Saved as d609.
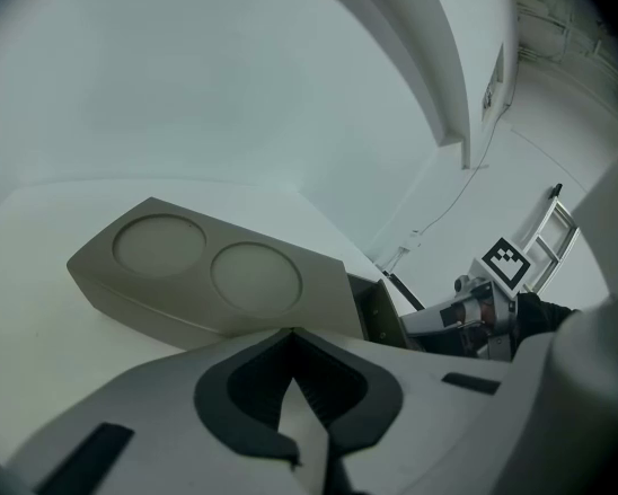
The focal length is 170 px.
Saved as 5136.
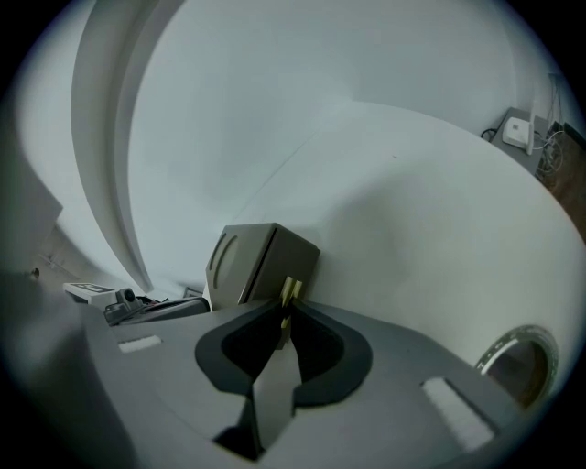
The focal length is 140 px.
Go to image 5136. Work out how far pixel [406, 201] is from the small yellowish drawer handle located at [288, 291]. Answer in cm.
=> 13.9
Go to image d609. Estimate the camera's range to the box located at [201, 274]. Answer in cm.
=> 11.6
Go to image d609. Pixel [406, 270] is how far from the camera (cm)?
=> 190.0
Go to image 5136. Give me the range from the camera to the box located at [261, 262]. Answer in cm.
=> 11.8
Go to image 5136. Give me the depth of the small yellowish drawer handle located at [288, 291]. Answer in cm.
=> 10.9
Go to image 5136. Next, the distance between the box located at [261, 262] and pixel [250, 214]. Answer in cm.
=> 36.1
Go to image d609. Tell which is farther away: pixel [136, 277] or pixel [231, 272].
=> pixel [231, 272]
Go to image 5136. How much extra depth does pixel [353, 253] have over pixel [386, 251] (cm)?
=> 2.5
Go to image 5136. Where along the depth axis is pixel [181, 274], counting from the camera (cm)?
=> 121.9
